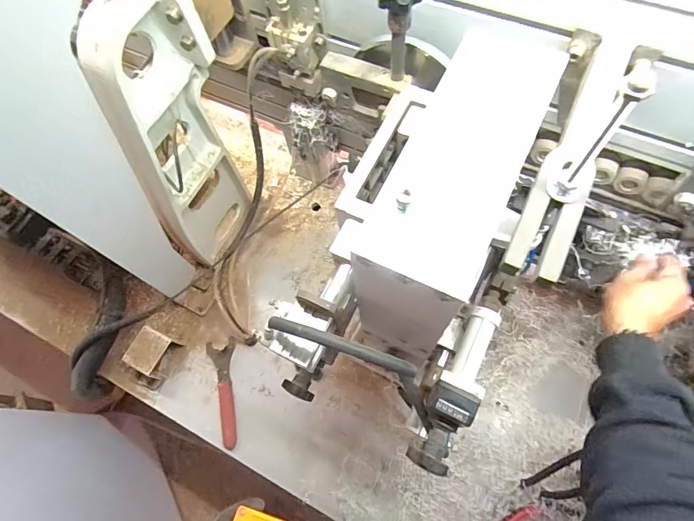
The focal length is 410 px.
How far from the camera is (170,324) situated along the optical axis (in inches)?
36.22

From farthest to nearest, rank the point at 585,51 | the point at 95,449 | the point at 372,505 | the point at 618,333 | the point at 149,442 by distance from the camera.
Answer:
the point at 149,442 → the point at 95,449 → the point at 372,505 → the point at 618,333 → the point at 585,51

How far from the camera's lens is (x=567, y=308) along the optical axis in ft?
2.916

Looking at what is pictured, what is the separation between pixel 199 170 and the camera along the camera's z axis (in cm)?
75.3

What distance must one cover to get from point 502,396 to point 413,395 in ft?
1.336

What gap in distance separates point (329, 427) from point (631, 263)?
593 millimetres

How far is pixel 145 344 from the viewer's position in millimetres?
836

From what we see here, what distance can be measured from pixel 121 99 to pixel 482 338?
22.15 inches

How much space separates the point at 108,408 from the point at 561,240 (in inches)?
55.03

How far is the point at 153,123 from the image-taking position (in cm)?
60.4

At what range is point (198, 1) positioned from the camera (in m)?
0.541

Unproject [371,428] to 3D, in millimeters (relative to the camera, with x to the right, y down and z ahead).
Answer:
(48, 331, 809)

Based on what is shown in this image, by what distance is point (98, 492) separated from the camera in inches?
43.69

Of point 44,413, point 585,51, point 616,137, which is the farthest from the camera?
point 44,413

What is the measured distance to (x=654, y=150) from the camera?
509 millimetres

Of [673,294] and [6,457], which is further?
[6,457]

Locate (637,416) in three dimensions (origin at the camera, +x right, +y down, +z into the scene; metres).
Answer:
(0.277, 0.149, 0.392)

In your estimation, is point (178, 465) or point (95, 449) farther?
point (178, 465)

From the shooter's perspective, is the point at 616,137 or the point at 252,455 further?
the point at 252,455

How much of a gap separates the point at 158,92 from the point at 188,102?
0.071 meters

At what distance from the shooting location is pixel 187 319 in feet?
2.996

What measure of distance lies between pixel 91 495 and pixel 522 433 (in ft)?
3.599

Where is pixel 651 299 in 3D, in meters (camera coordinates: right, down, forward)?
(0.362, 0.047, 0.489)
